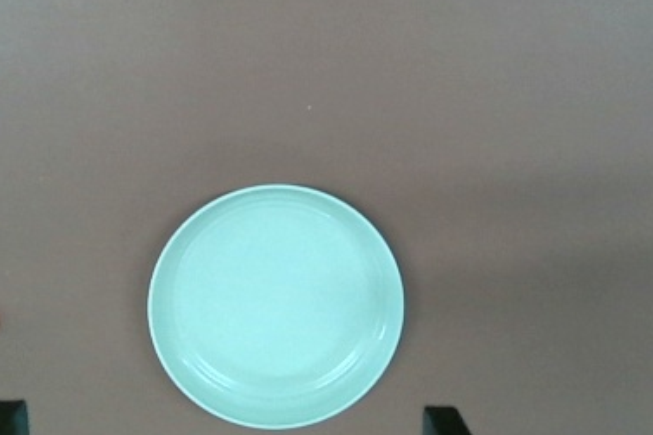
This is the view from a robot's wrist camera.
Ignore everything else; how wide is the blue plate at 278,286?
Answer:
Close to 7.8 in.
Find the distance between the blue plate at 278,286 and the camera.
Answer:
Roughly 21.1 in from the viewpoint.
